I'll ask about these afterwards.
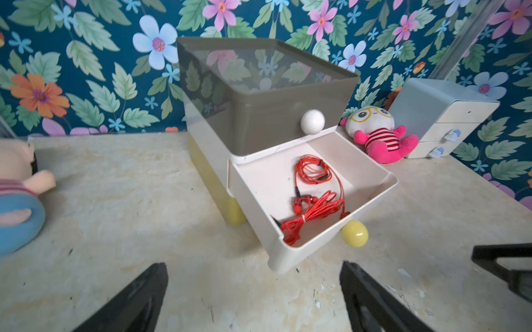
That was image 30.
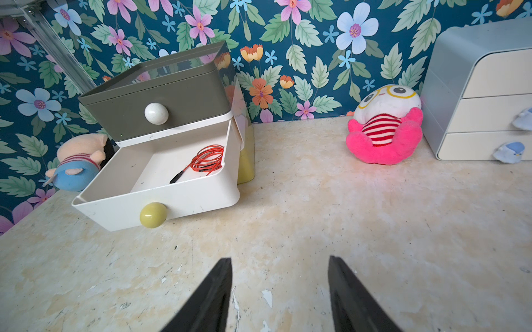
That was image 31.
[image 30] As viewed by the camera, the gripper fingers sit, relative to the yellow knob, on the left.
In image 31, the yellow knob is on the left.
